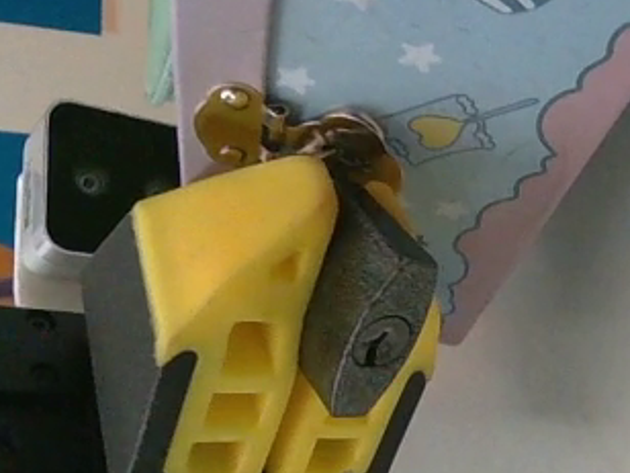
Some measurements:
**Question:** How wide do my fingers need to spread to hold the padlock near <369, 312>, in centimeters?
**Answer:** ~2.1 cm.

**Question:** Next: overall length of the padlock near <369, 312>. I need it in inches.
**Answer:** ~1.4 in.

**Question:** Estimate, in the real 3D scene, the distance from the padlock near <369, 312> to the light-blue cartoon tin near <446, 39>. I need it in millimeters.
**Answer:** ~45 mm.

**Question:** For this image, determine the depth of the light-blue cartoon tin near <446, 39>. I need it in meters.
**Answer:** ~0.127 m.

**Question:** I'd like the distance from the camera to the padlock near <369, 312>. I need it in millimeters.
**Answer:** ~128 mm.

